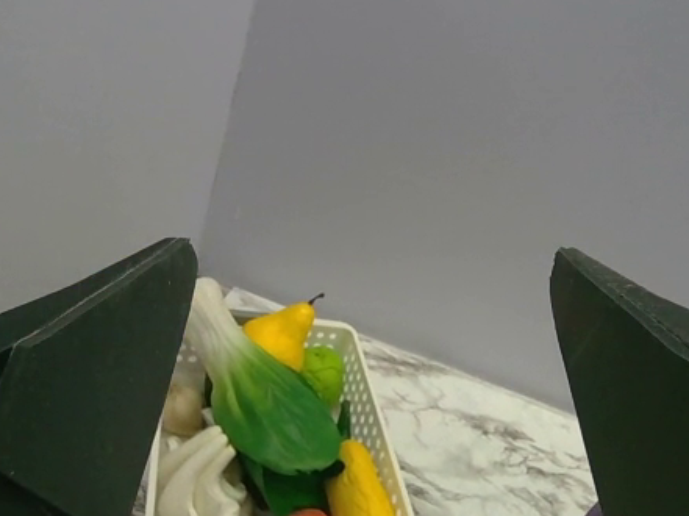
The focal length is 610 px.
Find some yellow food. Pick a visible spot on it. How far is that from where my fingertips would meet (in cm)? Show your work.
Where the fingertips would meet: pixel (366, 264), depth ≈ 14.9 cm
Yellow food: pixel (363, 512), depth ≈ 49.3 cm
Ahead = object depth − fingertip depth = 49.3 − 14.9 = 34.4 cm
Right of the fingertips ≈ -1.8 cm
Down from the fingertips ≈ 24.4 cm
Distance = √(ahead² + right² + down²) = √(34.4² + (-1.8)² + 24.4²) = 42.2 cm
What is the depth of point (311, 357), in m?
0.659
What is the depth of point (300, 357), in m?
0.626
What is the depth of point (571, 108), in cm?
69.7
